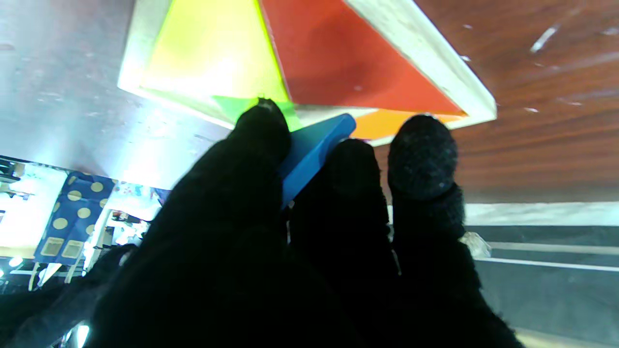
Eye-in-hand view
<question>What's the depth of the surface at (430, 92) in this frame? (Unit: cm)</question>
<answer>Approx. 12.5 cm</answer>
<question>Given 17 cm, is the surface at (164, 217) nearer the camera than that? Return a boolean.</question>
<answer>True</answer>
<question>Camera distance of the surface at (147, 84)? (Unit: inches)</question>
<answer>Approx. 5.7 in</answer>
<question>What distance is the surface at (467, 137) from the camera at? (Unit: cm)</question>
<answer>Approx. 18.4 cm</answer>
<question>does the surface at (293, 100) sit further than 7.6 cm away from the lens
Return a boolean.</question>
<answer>True</answer>
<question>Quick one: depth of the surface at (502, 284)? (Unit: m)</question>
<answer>Approx. 0.384 m</answer>
